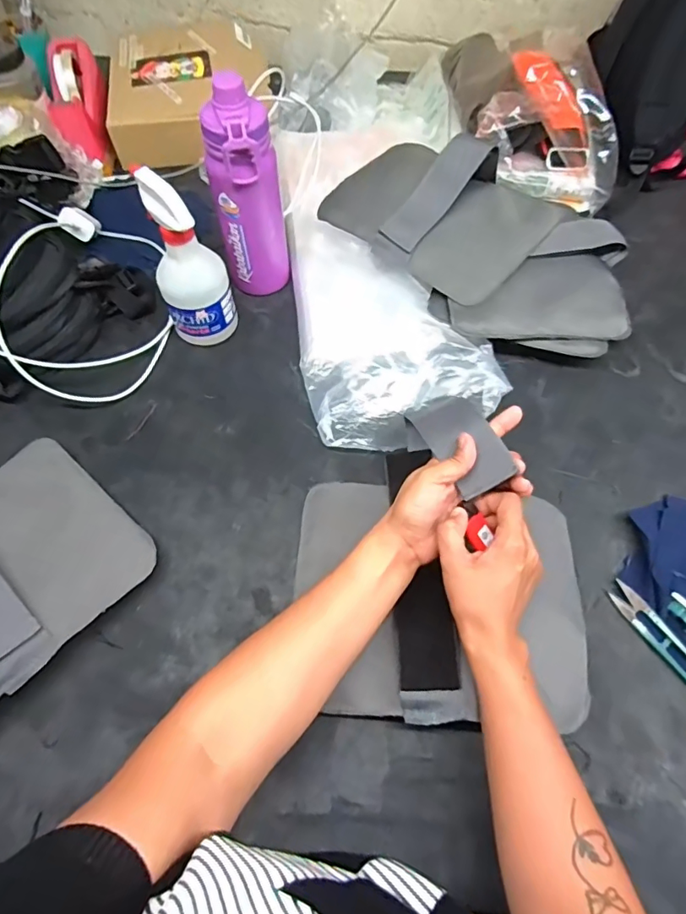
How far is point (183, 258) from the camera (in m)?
0.524
